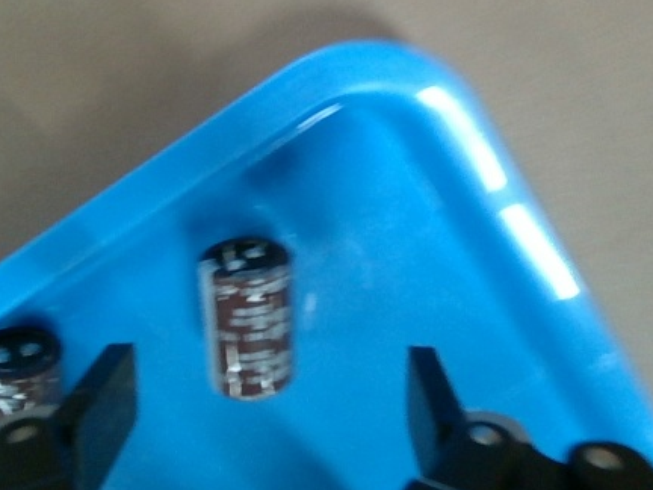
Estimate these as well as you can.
Q: Ignore everything else; how wide is the dark brown electrolytic capacitor at (245,316)?
A: About 28 millimeters across.
Q: How long is the dark brown electrolytic capacitor at (245,316) from one end to the other?
A: I make the dark brown electrolytic capacitor at (245,316) about 54 millimeters.
